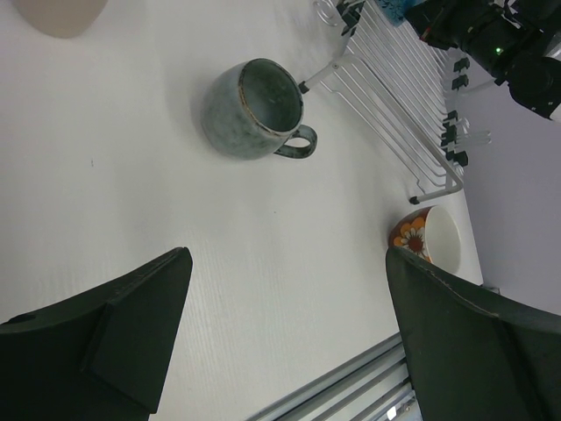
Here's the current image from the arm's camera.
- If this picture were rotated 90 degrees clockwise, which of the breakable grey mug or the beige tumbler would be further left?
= the breakable grey mug
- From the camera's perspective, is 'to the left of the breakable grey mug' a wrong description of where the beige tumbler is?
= no
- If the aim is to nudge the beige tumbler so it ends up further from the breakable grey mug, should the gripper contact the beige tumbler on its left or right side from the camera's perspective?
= right
